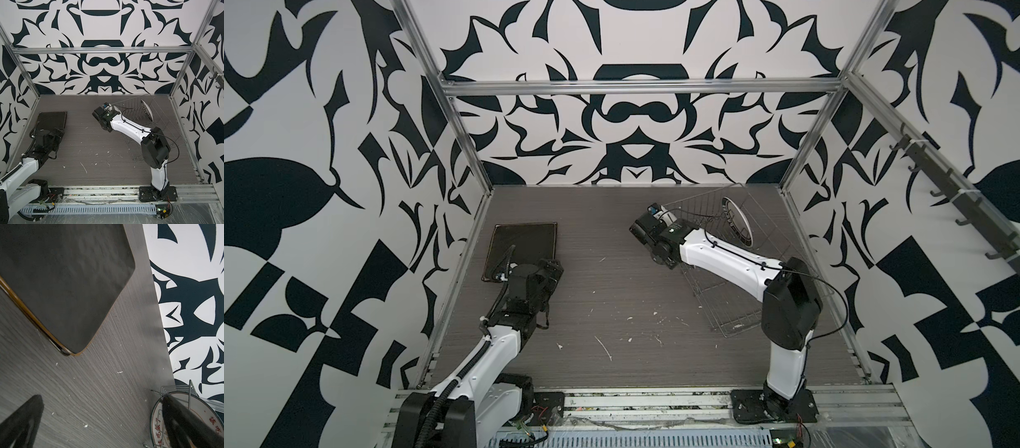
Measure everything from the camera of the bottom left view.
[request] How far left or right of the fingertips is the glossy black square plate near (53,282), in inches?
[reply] Roughly 1.7 in left.
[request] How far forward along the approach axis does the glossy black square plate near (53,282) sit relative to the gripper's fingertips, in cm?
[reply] Approx. 6.0 cm.
